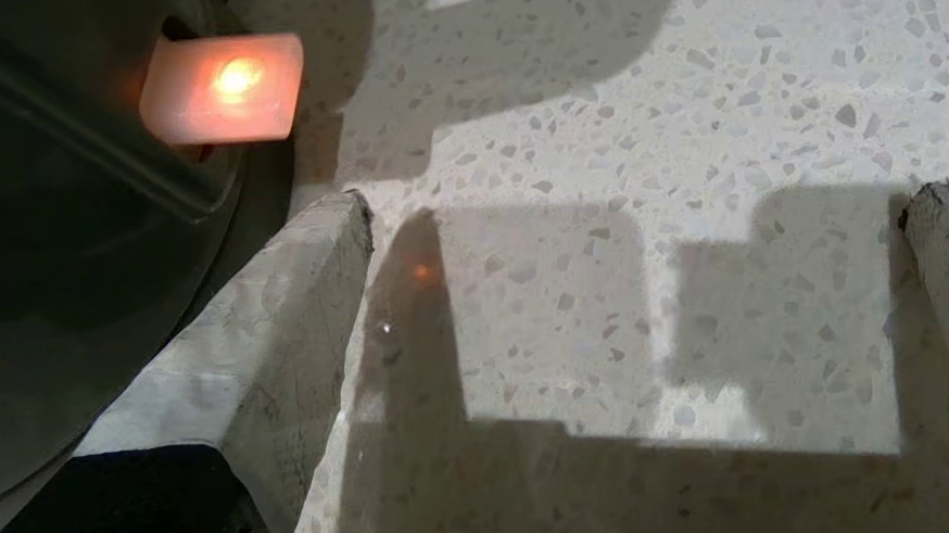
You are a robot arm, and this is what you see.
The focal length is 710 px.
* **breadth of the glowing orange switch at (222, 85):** 1.7 centimeters
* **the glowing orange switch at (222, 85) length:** 2.4 centimeters
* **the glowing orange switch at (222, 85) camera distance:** 11.1 centimeters
